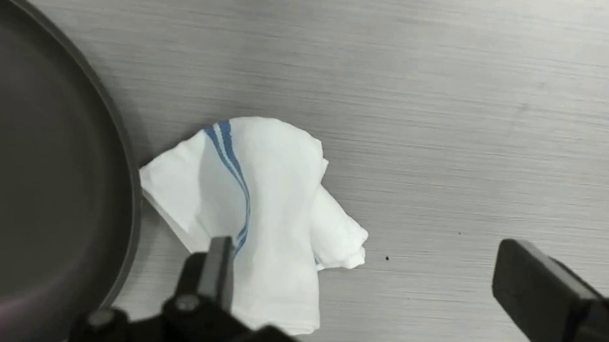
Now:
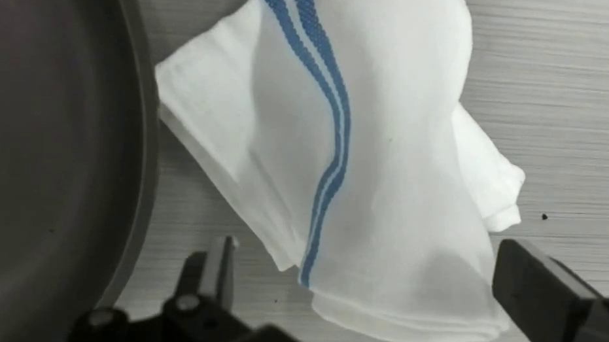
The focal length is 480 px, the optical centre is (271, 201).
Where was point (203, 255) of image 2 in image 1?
on the gripper
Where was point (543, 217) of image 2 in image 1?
[386, 258]
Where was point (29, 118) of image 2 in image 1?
[61, 190]
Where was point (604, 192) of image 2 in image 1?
[424, 244]
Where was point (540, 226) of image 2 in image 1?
[385, 264]
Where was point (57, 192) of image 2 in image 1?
[75, 235]
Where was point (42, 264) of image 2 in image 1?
[63, 279]
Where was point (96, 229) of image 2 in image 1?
[99, 259]
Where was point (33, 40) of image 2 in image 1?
[66, 146]
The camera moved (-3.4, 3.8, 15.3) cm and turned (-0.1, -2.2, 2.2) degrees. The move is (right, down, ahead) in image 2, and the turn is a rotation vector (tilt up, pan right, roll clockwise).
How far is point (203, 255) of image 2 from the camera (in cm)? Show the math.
In image 1: it moves with the camera, so can't triangulate
Estimated depth ~ 14.6 cm
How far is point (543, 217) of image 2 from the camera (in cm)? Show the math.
In image 1: (386, 258)
Lens distortion: small
Without the rotation = (386, 258) rotated by (0.1, 2.2, -2.2) degrees = (408, 253)
Parallax in x = 408 - 543 = -135 px
Pixels from centre = 408 - 271 = 137 px
Depth = (focal length * move right - pixels from centre * move ahead) / parallax = (480 * (-3.4) - 137 * 15.3) / (-135) = (-1632 - 2096.1) / (-135) = -3728.1 / (-135) = 27.6 cm
